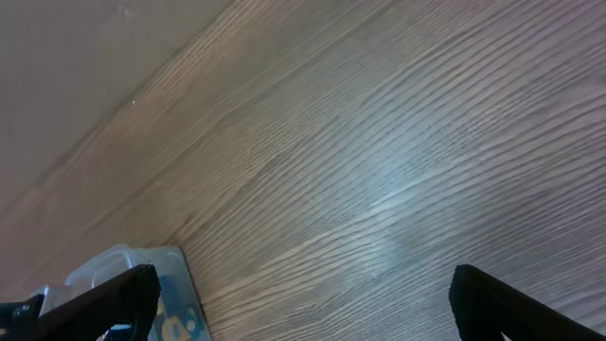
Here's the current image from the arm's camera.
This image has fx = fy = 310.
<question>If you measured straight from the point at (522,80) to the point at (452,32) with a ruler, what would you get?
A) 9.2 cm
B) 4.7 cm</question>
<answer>A</answer>
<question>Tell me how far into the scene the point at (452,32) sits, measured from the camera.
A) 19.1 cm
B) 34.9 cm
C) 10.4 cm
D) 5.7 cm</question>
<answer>B</answer>
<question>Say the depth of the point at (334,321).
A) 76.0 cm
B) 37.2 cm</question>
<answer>B</answer>
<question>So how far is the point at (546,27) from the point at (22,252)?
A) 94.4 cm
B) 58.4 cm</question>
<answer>A</answer>
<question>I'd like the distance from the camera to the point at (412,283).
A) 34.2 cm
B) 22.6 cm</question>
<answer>A</answer>
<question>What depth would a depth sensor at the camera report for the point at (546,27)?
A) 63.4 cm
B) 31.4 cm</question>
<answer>B</answer>
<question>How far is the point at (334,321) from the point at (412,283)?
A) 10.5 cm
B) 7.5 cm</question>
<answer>A</answer>
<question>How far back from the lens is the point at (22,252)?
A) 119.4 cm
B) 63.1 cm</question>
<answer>B</answer>
